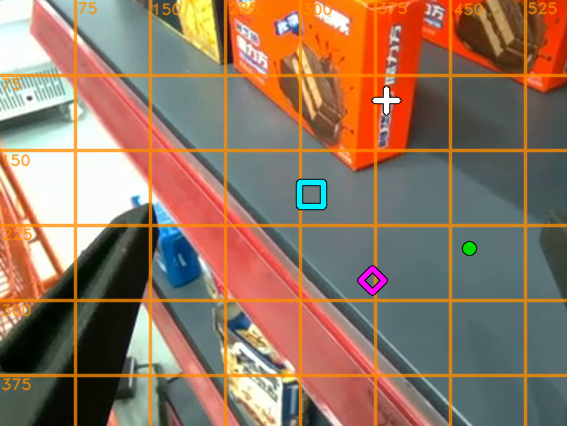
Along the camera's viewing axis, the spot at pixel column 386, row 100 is 0.28 m out.
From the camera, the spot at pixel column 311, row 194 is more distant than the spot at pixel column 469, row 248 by 0.04 m.
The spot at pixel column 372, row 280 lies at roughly 0.23 m from the camera.
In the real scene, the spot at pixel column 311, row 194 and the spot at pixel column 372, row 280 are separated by 0.07 m, point to point.
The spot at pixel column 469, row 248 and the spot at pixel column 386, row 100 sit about 0.09 m from each other.
